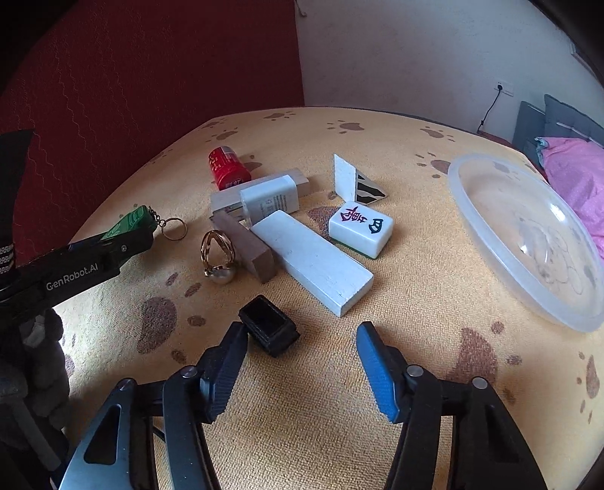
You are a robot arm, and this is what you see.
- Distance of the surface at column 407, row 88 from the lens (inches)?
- 41.0 inches
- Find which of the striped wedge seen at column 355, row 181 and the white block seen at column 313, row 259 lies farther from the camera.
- the striped wedge
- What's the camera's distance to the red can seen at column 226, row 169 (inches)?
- 7.9 inches
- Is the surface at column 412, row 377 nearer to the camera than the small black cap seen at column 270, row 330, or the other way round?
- the surface at column 412, row 377
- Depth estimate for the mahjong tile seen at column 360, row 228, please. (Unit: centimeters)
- 14.8 centimeters
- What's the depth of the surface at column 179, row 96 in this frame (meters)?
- 0.382 meters
